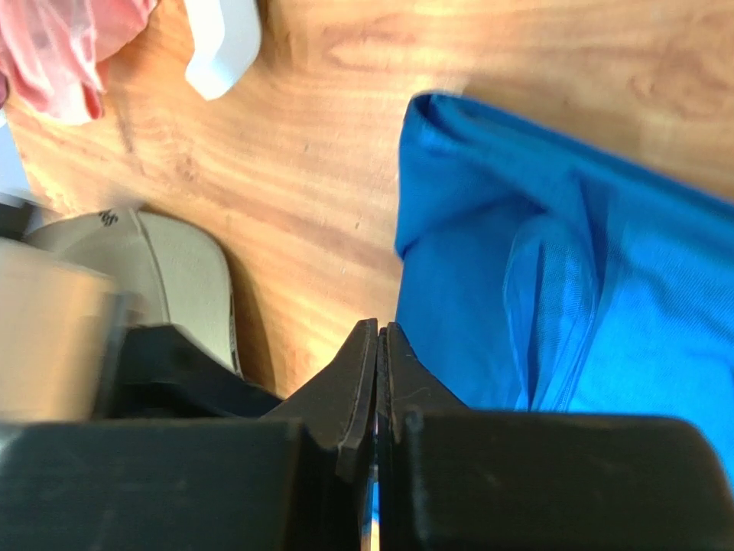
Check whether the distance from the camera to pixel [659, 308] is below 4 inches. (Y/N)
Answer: N
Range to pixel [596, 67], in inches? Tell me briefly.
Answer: Pixel [596, 67] is at a depth of 5.7 inches.
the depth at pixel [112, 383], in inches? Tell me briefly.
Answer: The camera sees pixel [112, 383] at a depth of 5.4 inches.
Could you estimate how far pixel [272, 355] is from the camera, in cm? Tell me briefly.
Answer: Pixel [272, 355] has a depth from the camera of 35.3 centimetres.
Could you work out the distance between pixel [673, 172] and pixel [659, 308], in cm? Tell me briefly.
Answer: The Euclidean distance from pixel [673, 172] to pixel [659, 308] measures 4.3 centimetres.
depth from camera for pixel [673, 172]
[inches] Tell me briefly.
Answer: In this image, the depth of pixel [673, 172] is roughly 5.6 inches.
